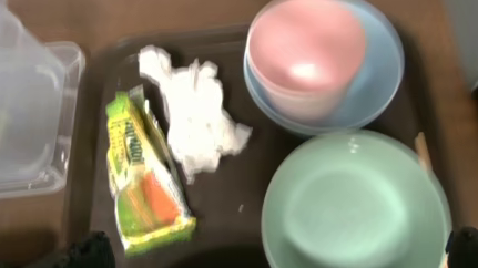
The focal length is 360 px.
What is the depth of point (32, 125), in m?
0.301
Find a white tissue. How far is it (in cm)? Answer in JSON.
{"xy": [205, 137], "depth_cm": 28.7}
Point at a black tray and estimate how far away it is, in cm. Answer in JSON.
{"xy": [223, 254], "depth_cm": 27.4}
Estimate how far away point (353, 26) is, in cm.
23.6
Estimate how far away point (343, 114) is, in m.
0.271
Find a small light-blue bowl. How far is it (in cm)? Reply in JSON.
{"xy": [378, 79], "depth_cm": 27.6}
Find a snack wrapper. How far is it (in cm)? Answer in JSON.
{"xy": [156, 222], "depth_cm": 27.5}
